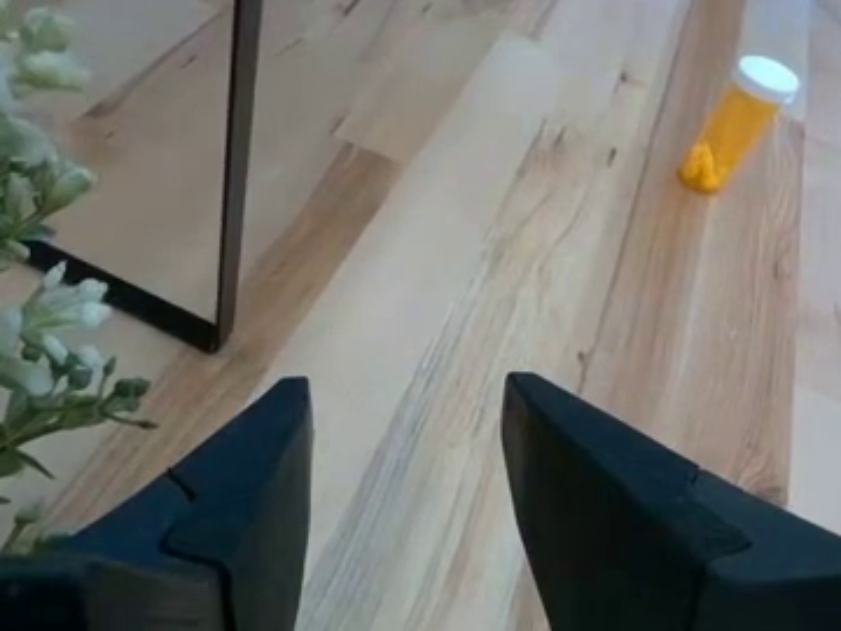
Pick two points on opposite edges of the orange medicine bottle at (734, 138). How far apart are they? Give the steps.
Actual size ~ 6.6 cm
Edge pixels: (705, 193), (776, 61)
Size in the image = sqrt((776 - 705)**2 + (193 - 61)**2) = 150 px
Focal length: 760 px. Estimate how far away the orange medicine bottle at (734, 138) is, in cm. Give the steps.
Depth = focal length * actual size / size in the image = 760 * 6.6 / 150 = 33.4 cm
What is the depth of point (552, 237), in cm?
32.4
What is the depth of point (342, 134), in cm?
34.7
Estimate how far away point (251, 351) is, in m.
0.26
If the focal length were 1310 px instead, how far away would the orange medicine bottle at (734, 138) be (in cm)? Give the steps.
Depth = focal length * actual size / size in the image = 1310 * 6.6 / 150 = 57.6 cm
